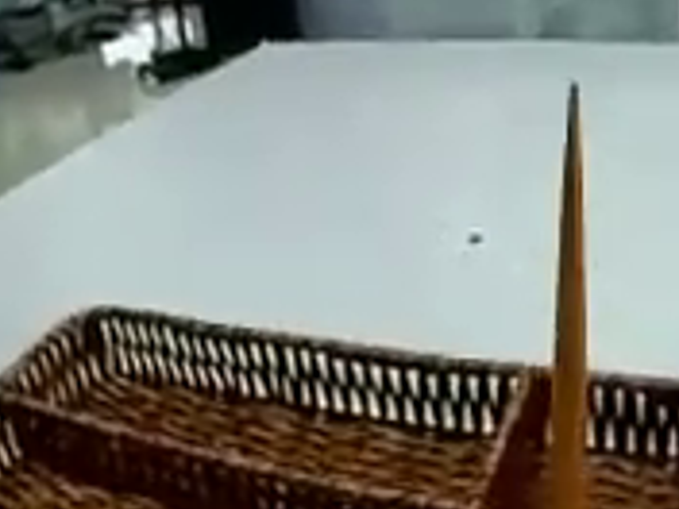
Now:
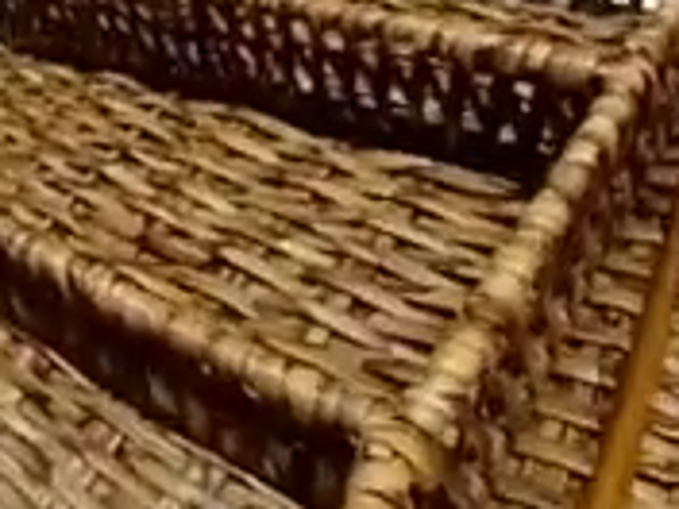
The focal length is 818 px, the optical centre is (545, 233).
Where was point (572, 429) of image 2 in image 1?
out of view
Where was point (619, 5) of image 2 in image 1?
[467, 433]
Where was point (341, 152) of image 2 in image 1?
out of view
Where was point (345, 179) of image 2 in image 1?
out of view
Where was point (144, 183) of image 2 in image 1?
out of view
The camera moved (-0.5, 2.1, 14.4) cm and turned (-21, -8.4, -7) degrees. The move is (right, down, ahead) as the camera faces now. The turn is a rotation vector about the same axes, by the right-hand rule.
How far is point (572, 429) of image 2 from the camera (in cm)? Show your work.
In image 1: out of view, so can't triangulate
Estimated depth ≈ 15.0 cm
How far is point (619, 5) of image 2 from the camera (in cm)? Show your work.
In image 1: (467, 433)
Lens distortion: too large to triangulate
Estimated depth ≈ 23.7 cm
